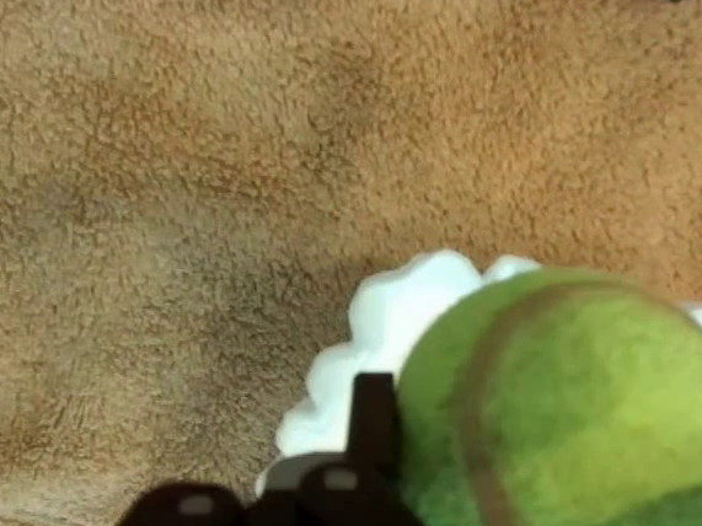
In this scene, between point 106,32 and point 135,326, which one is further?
point 135,326

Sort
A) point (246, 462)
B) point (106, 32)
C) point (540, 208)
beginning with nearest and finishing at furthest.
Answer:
1. point (106, 32)
2. point (540, 208)
3. point (246, 462)

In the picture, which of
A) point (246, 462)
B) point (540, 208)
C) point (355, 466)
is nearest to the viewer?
point (355, 466)

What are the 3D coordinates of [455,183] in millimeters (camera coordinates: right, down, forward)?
(31, -23, 271)

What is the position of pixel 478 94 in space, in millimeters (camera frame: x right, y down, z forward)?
(37, -49, 263)

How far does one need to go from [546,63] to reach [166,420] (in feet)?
0.53

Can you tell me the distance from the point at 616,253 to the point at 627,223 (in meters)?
0.01

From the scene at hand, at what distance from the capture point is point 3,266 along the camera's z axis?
274 millimetres

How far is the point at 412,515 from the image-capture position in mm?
112

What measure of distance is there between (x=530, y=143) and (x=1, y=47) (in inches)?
5.89

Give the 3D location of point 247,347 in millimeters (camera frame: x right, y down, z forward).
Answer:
(-32, 27, 284)

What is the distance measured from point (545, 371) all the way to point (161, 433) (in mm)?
185

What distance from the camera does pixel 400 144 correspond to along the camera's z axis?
0.27m

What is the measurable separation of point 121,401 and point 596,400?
0.622ft

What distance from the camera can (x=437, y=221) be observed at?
0.902 feet

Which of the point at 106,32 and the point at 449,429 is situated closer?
the point at 449,429

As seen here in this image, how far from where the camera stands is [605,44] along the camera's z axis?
261 mm

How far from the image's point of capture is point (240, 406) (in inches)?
11.31

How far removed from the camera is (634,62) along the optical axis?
26.3cm

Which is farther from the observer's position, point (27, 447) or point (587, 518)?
point (27, 447)

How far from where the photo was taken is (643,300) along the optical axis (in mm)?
148

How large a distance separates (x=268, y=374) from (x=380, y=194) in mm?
68

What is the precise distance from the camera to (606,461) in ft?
0.43
